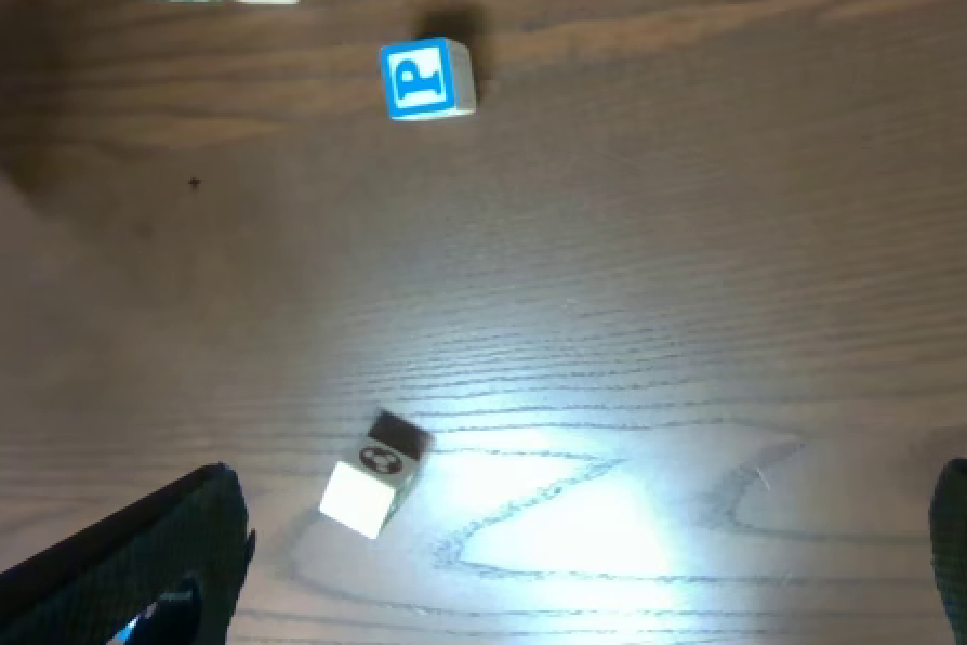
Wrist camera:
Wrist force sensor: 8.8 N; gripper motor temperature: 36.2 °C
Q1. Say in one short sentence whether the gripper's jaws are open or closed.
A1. The gripper's jaws are open.

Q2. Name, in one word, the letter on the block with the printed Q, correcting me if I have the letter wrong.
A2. P

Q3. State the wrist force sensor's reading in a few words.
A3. 8.8 N

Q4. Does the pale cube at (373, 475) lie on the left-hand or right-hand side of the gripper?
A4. left

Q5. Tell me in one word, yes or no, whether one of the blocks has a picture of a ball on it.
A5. Yes

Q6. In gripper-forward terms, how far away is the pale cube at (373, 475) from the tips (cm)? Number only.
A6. 18.2

